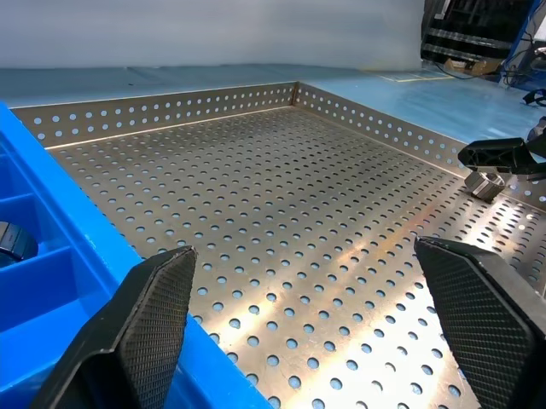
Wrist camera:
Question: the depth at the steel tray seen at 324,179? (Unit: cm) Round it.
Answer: I'd estimate 35cm.

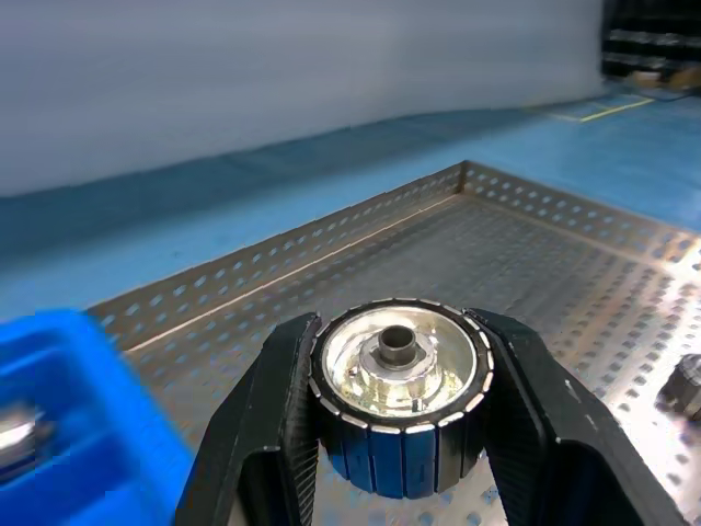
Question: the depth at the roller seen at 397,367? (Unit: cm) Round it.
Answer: I'd estimate 8cm.

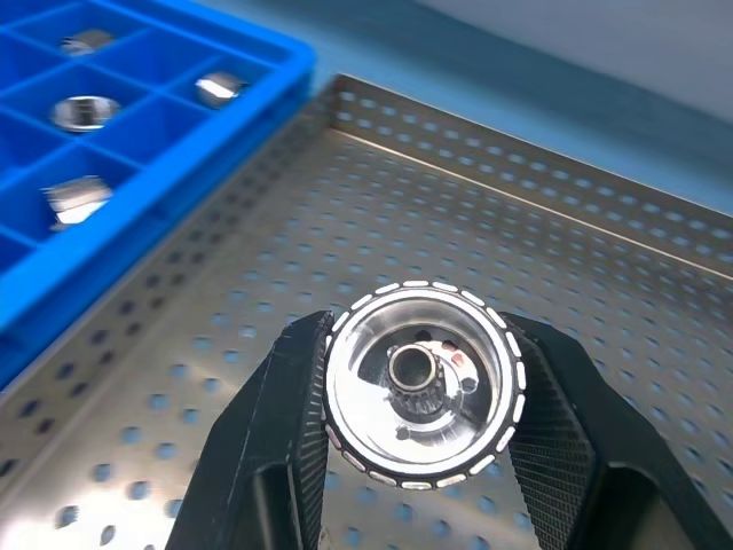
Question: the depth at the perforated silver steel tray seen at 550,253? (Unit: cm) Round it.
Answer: I'd estimate 31cm.

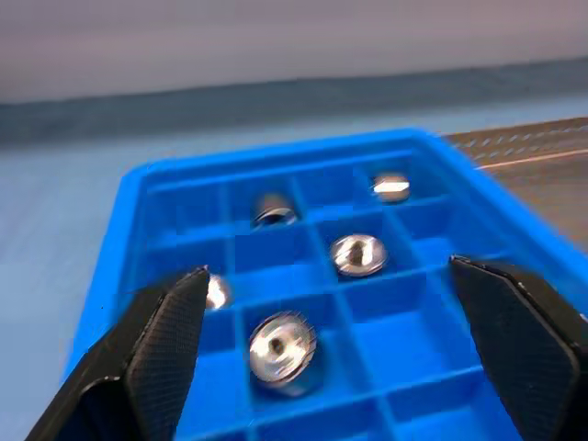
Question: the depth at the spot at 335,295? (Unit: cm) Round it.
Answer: I'd estimate 19cm.

